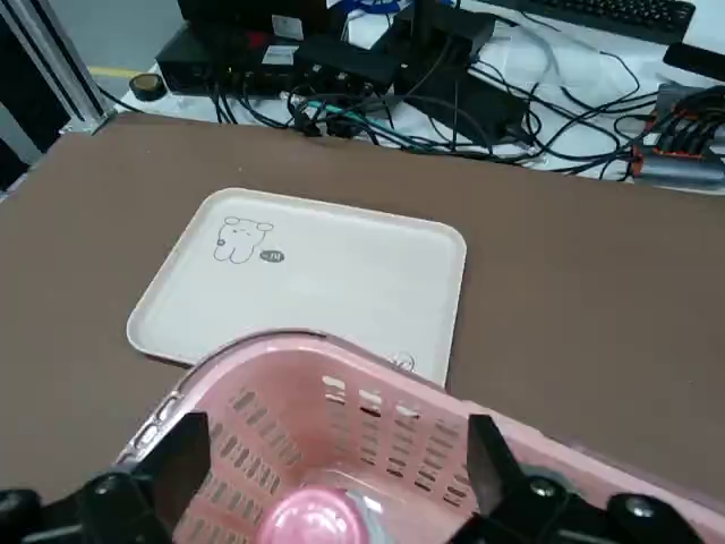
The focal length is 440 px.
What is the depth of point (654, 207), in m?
0.512
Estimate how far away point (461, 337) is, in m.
0.420
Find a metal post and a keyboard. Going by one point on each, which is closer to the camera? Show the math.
Metal post: pixel (31, 19), depth ≈ 50.7 cm
Keyboard: pixel (660, 22), depth ≈ 75.1 cm
Comparison: 50.7 < 75.1
Closer: metal post
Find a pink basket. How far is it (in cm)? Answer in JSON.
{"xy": [306, 408], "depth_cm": 27.1}
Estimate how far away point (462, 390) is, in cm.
38.9
